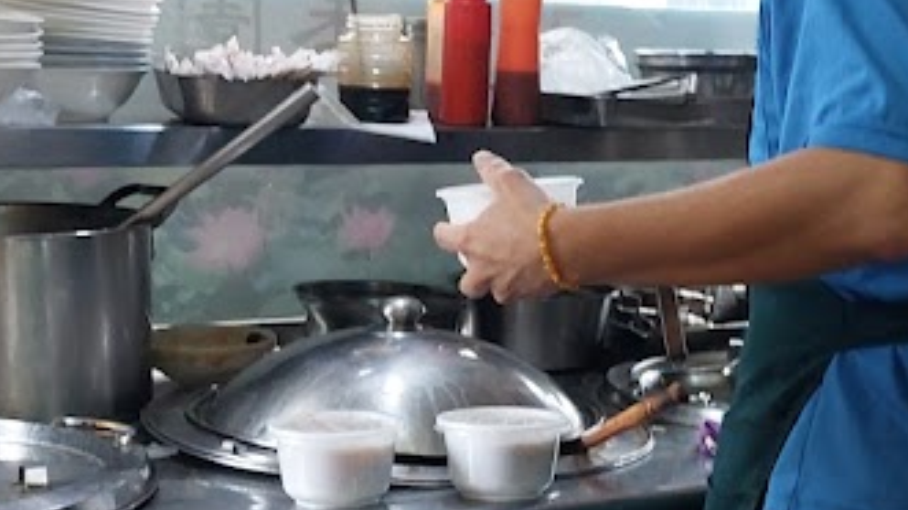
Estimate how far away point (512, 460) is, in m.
2.312
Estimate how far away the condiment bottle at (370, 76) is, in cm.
269.1
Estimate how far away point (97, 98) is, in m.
2.652
